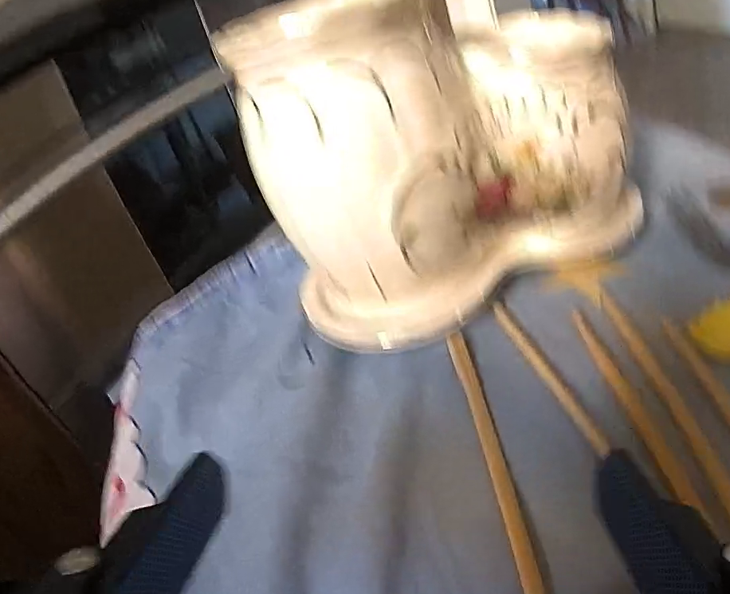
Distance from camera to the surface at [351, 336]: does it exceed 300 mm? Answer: no
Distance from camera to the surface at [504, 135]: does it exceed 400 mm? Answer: no
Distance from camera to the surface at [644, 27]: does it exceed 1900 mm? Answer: yes
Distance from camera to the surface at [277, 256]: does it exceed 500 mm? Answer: no
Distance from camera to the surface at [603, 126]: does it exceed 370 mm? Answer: no
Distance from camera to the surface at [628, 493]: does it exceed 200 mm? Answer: no
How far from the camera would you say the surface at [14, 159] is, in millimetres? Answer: 365
